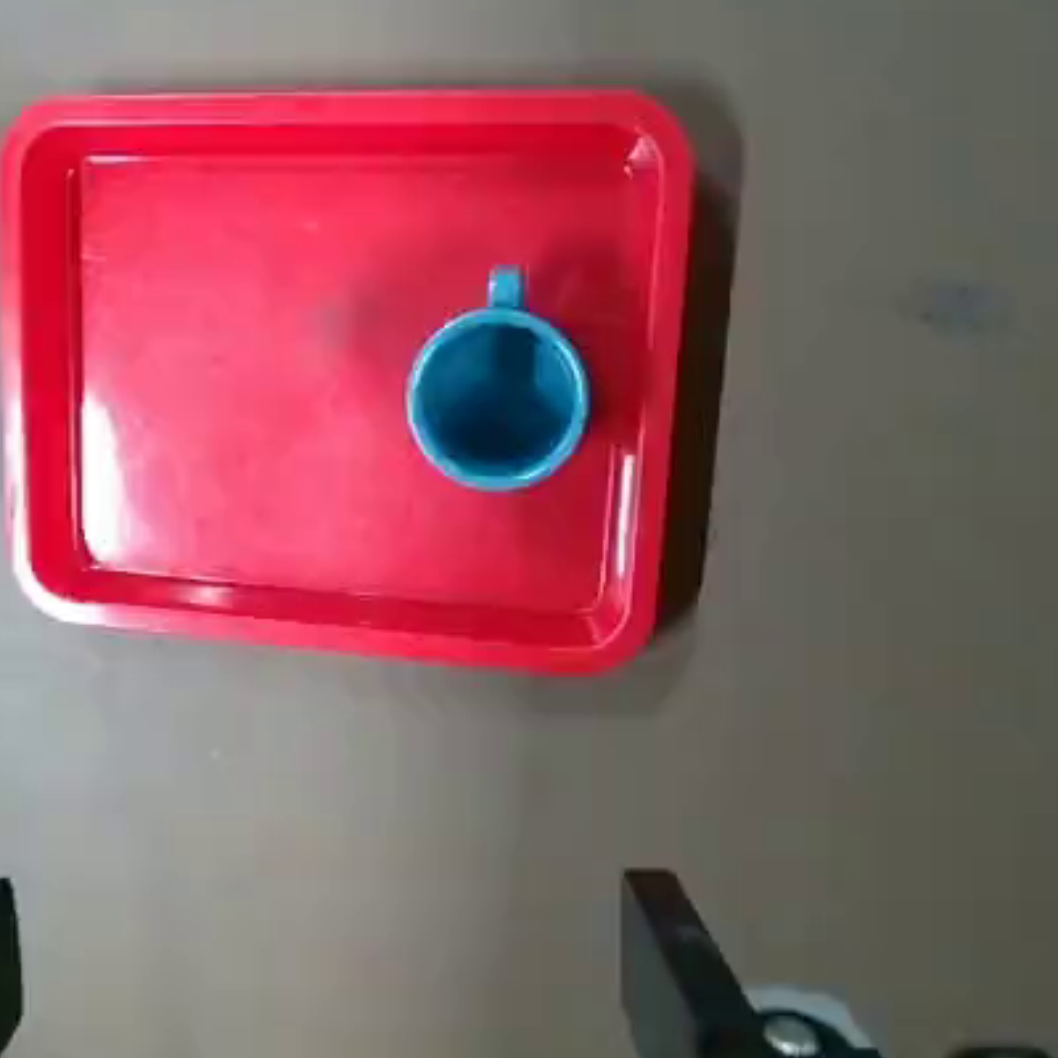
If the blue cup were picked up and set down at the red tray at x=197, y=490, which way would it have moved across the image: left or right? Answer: Left.
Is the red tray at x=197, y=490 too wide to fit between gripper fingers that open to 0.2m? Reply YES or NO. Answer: YES.
